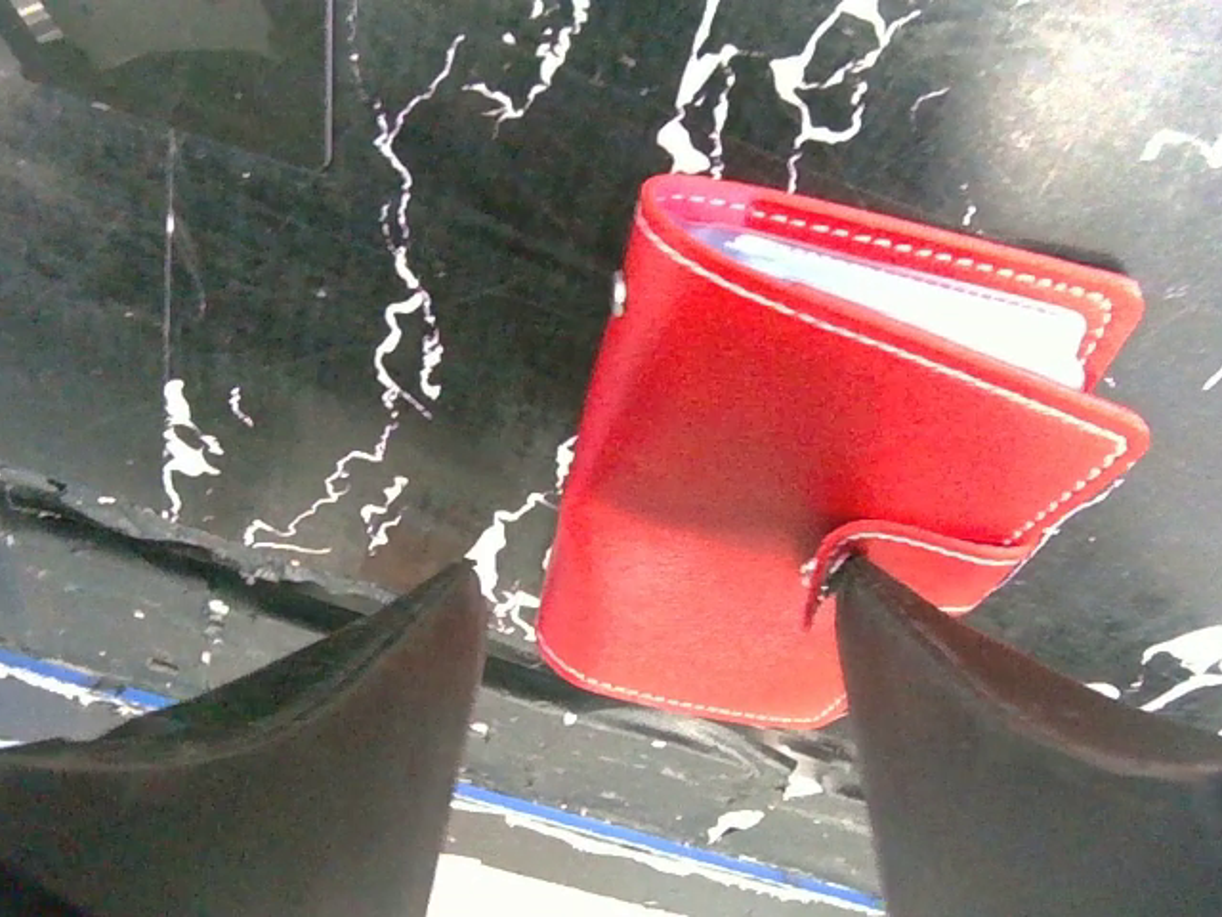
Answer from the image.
Could you tell me whether the card holder seen at [839, 405] would fit into a gap 2 in wide? (Y/N) -> N
